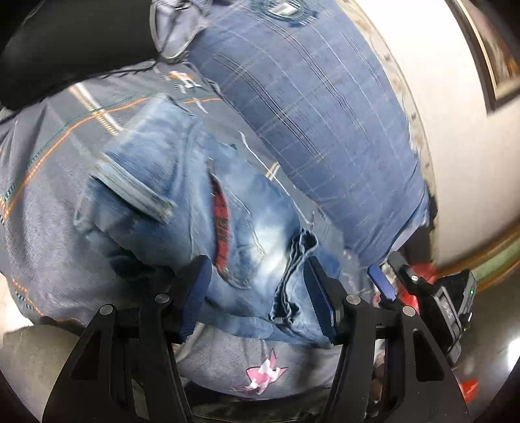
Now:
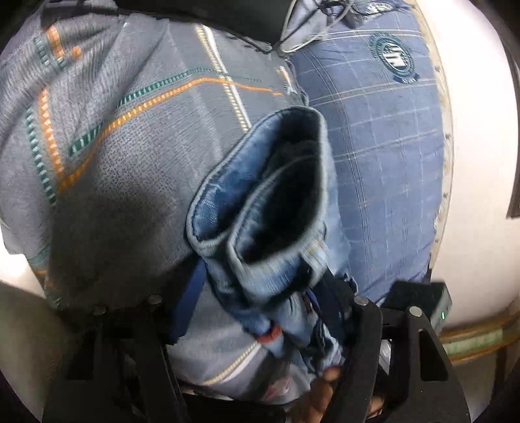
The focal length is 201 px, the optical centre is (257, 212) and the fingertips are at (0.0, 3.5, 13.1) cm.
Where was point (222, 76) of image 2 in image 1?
[95, 112]
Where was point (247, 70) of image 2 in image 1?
[121, 94]
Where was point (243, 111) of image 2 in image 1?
[118, 127]
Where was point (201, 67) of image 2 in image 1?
[76, 115]
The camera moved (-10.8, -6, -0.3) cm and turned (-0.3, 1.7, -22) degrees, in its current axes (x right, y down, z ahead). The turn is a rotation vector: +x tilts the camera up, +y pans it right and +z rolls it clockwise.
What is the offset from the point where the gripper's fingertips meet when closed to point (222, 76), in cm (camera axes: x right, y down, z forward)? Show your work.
Same point in image 1: (95, 112)
Lens distortion: too large to triangulate
Estimated depth ≈ 15.6 cm
Right of the camera ≈ -3.3 cm
Down from the camera ≈ -12.9 cm
From the fingertips = (right, down, depth) - fingertips = (-3.3, -12.9, 15.6) - (0.0, 3.5, 13.1) = (-3.3, -16.4, 2.5) cm
Would closing now pinch that exact spot? no
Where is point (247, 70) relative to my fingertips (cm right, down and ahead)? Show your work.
Same point in image 1: (121, 94)
Lens distortion: too large to triangulate
Estimated depth ≈ 19.4 cm
Right of the camera ≈ -1.2 cm
Down from the camera ≈ -16.8 cm
From the fingertips = (right, down, depth) - fingertips = (-1.2, -16.8, 19.4) - (0.0, 3.5, 13.1) = (-1.2, -20.3, 6.3) cm
Would closing now pinch that exact spot? no
